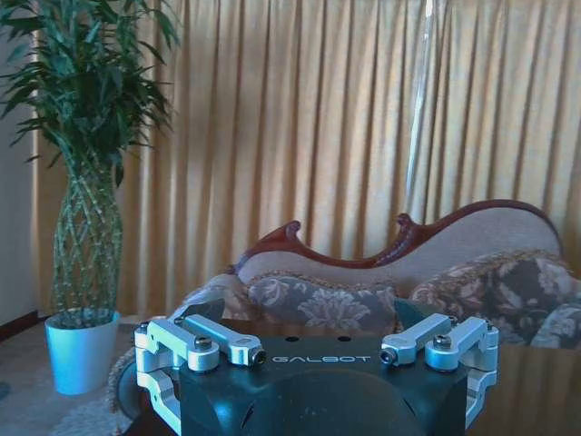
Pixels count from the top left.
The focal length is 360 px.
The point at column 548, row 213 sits 2.33m from the camera.
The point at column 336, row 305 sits 1.59m from the camera.
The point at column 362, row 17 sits 2.25m from the camera.
